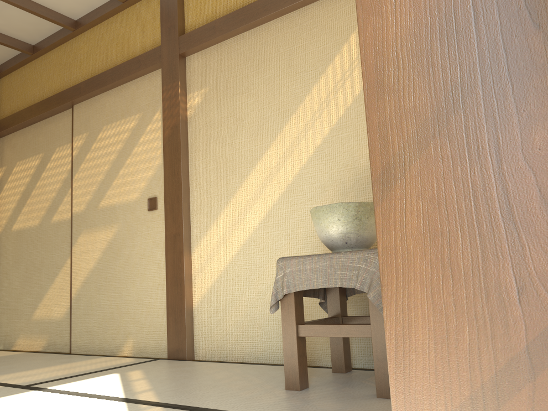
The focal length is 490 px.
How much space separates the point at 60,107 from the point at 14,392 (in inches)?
113

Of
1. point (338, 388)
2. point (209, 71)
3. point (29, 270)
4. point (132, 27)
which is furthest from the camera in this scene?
point (29, 270)

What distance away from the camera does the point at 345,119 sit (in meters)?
2.90

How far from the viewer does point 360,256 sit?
2033 millimetres

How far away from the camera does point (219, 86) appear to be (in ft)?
11.5

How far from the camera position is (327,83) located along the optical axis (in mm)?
2998

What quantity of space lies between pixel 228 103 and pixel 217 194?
2.12ft

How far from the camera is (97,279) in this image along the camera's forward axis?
4.11m

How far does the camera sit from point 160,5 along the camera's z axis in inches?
152

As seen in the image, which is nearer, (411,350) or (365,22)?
(411,350)

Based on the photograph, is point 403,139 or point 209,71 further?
point 209,71

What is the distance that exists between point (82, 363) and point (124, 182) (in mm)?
1428

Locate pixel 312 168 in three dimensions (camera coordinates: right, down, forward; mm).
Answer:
(233, -227, 2998)

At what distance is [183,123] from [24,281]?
253 centimetres

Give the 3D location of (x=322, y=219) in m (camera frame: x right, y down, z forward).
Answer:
(0.22, 0.06, 2.27)

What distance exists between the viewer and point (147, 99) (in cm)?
397

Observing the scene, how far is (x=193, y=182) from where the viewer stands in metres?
3.57

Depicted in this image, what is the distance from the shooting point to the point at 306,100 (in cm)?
307

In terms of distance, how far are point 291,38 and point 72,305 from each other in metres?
2.91

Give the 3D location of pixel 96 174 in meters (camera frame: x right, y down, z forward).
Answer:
(-1.54, -0.27, 4.26)

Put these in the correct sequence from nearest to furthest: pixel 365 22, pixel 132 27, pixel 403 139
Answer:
1. pixel 403 139
2. pixel 365 22
3. pixel 132 27

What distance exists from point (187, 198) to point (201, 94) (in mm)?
778

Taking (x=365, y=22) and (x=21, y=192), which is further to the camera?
(x=21, y=192)
